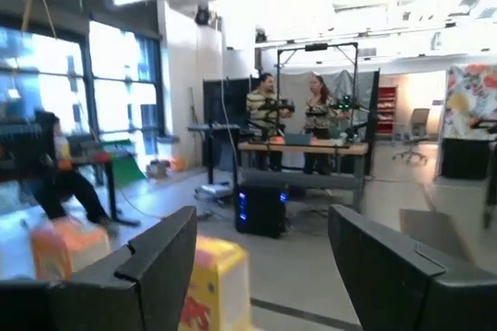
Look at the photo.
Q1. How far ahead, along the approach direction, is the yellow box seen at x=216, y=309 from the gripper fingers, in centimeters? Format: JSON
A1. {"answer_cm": 7.3}

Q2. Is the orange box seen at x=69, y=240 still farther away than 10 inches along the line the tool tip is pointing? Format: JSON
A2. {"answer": false}

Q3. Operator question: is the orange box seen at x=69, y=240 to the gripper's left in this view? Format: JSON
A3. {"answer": true}

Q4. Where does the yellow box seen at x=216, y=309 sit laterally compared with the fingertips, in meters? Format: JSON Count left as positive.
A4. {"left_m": 0.026}

